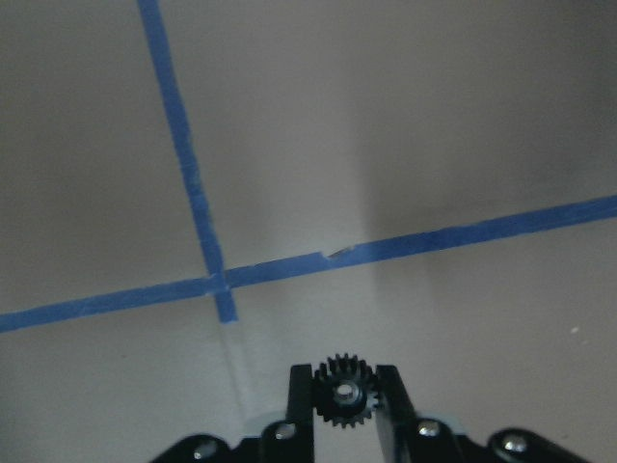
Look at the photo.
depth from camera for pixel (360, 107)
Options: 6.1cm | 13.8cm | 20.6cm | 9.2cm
20.6cm
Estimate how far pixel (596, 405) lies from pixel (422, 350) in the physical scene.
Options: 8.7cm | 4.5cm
8.7cm
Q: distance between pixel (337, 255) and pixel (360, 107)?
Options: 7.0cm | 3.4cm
7.0cm
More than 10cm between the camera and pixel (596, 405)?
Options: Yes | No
Yes
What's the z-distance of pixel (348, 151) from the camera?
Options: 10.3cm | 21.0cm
21.0cm
